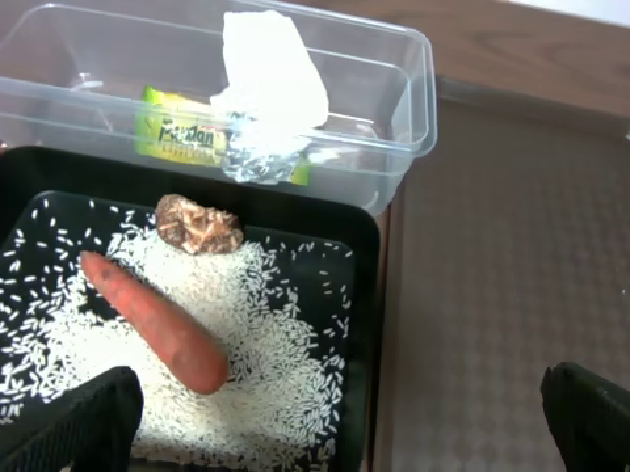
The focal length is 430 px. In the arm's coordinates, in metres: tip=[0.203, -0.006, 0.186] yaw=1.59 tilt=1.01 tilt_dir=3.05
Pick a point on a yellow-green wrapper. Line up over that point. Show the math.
Yellow-green wrapper: pixel (184, 131)
Going straight down, the gripper lands at: (286, 452)
Gap right in the image ≈ -0.081 m
Gap up in the image ≈ 0.172 m
Image right, in the arm's axes = (cos(yaw), sin(yaw)) = (cos(1.59), sin(1.59)) = (-0.019, 1.000)
Image up, in the arm's axes = (-sin(yaw), cos(yaw)) = (-1.000, -0.019)
Move = gap right × image right + gap up × image up = -0.081 × (-0.019, 1.000) + 0.172 × (-1.000, -0.019) = (-0.170, -0.084) m
New position = tip + move = (0.203, -0.006) + (-0.170, -0.084) = (0.033, -0.090) m
Length of the move = √((-0.170)² + (-0.084)²) = 0.190 m
Lined up already (within 0.02 m)? 0.190 ≥ 0.02, so no
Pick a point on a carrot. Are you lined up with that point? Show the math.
Carrot: pixel (152, 321)
Going straight down, the gripper lands at: (286, 452)
Gap right in the image ≈ -0.087 m
Gap up in the image ≈ 0.068 m
Image right, in the arm's axes = (cos(yaw), sin(yaw)) = (cos(1.59), sin(1.59)) = (-0.019, 1.000)
Image up, in the arm's axes = (-sin(yaw), cos(yaw)) = (-1.000, -0.019)
Move = gap right × image right + gap up × image up = -0.087 × (-0.019, 1.000) + 0.068 × (-1.000, -0.019) = (-0.066, -0.088) m
New position = tip + move = (0.203, -0.006) + (-0.066, -0.088) = (0.137, -0.094) m
Length of the move = √((-0.066)² + (-0.088)²) = 0.110 m
Lined up (within 0.02 m)? 0.110 ≥ 0.02, so no
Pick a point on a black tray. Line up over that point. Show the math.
Black tray: pixel (368, 315)
Going straight down, the gripper lands at: (286, 452)
Gap right in the image ≈ 0.047 m
Gap up in the image ≈ 0.080 m
Image right, in the arm's axes = (cos(yaw), sin(yaw)) = (cos(1.59), sin(1.59)) = (-0.019, 1.000)
Image up, in the arm's axes = (-sin(yaw), cos(yaw)) = (-1.000, -0.019)
Move = gap right × image right + gap up × image up = 0.047 × (-0.019, 1.000) + 0.080 × (-1.000, -0.019) = (-0.081, 0.045) m
New position = tip + move = (0.203, -0.006) + (-0.081, 0.045) = (0.122, 0.039) m
Length of the move = √((-0.081)² + 0.045²) = 0.093 m
Lined up already (within 0.02 m)? 0.093 ≥ 0.02, so no
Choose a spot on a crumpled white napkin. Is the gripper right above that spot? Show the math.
Crumpled white napkin: pixel (271, 72)
Going straight down, the gripper lands at: (286, 452)
Gap right in the image ≈ -0.036 m
Gap up in the image ≈ 0.271 m
Image right, in the arm's axes = (cos(yaw), sin(yaw)) = (cos(1.59), sin(1.59)) = (-0.019, 1.000)
Image up, in the arm's axes = (-sin(yaw), cos(yaw)) = (-1.000, -0.019)
Move = gap right × image right + gap up × image up = -0.036 × (-0.019, 1.000) + 0.271 × (-1.000, -0.019) = (-0.270, -0.041) m
New position = tip + move = (0.203, -0.006) + (-0.270, -0.041) = (-0.067, -0.047) m
Length of the move = √((-0.270)² + (-0.041)²) = 0.273 m
Lined up (within 0.02 m)? 0.273 ≥ 0.02, so no
